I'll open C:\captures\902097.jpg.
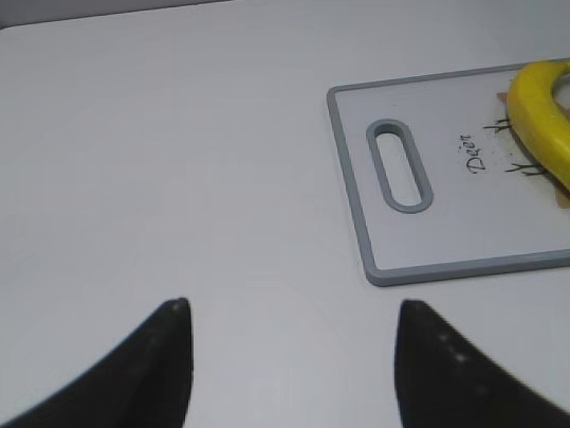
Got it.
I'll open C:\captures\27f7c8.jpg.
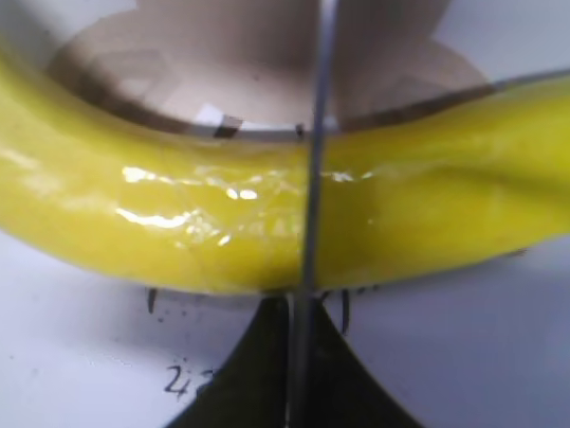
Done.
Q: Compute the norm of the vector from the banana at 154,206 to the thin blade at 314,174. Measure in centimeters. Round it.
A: 3 centimetres
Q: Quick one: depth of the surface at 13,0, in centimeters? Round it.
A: 13 centimetres
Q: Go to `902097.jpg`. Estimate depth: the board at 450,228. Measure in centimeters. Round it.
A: 41 centimetres
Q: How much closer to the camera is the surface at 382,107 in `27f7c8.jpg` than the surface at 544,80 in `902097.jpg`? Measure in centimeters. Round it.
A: 33 centimetres
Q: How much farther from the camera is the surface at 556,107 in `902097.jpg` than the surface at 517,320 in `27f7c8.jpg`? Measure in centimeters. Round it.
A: 30 centimetres
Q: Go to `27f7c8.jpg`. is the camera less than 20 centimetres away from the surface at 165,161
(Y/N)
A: Y
